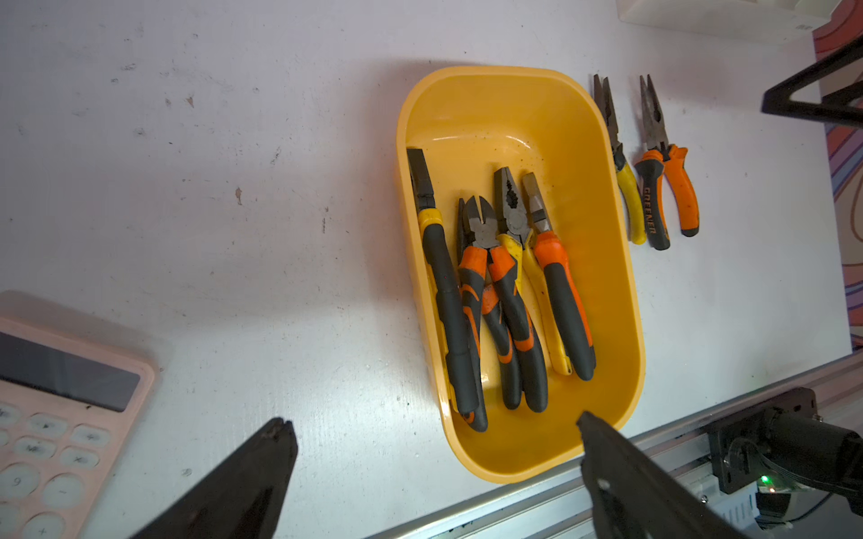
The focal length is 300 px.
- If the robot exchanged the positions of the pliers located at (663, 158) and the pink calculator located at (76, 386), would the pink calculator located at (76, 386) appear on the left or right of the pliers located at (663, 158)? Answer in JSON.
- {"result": "right"}
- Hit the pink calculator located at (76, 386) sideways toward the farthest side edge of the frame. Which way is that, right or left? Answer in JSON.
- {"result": "right"}
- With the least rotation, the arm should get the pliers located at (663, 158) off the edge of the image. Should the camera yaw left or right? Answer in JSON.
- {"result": "left"}
